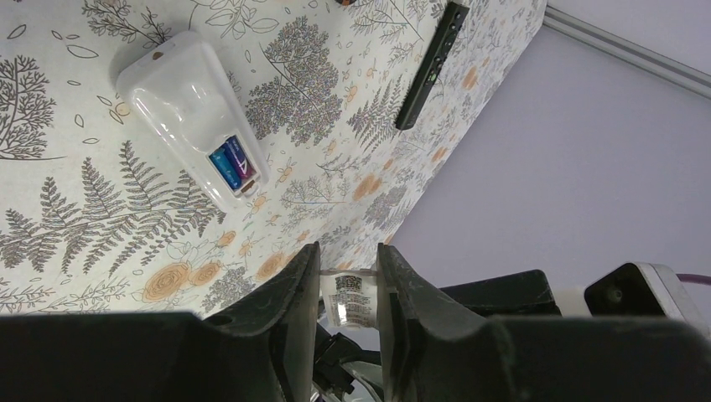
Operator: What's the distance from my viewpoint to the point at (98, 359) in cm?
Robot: 3.1 cm
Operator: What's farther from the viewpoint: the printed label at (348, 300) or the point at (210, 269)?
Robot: the point at (210, 269)
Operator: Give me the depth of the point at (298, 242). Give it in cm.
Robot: 44.8 cm
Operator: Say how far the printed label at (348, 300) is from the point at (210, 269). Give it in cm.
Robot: 22.0 cm
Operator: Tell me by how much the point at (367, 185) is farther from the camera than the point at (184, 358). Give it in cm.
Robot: 48.8 cm
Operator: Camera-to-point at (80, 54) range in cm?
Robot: 14.8 cm
